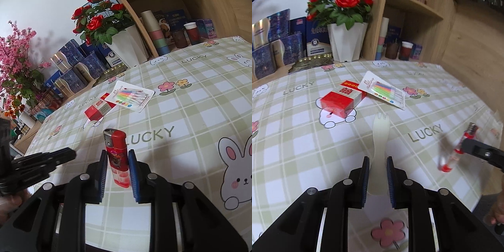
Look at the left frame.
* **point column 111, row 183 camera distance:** 16.8 cm
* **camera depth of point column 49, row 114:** 73.7 cm
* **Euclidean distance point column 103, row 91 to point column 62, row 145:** 24.2 cm
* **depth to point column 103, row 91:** 43.7 cm
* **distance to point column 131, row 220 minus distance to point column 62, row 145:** -20.3 cm
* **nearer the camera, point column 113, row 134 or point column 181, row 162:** Point column 113, row 134
